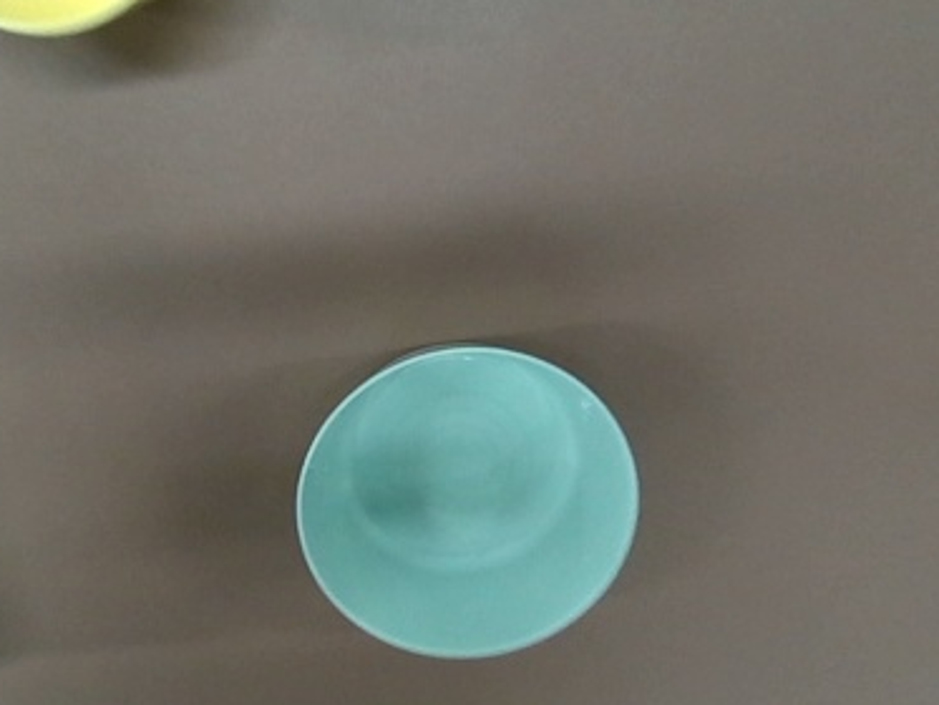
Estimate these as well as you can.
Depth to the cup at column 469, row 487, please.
about 15.2 inches
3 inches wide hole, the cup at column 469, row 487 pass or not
nope
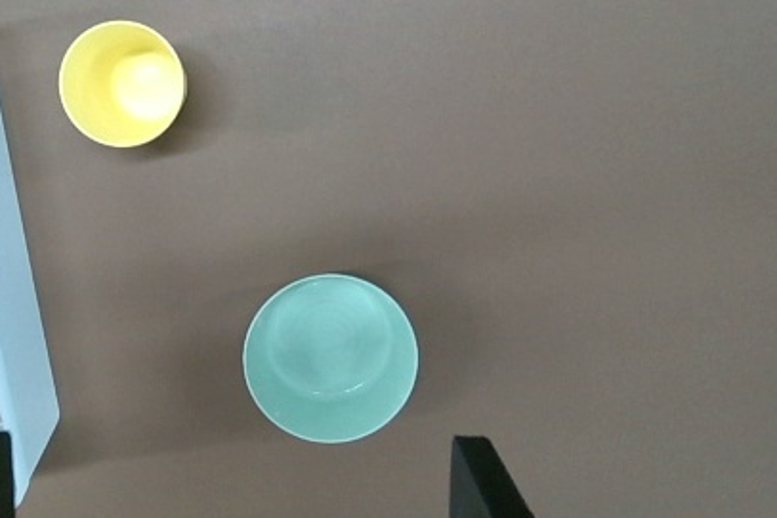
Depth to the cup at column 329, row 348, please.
about 21.6 inches
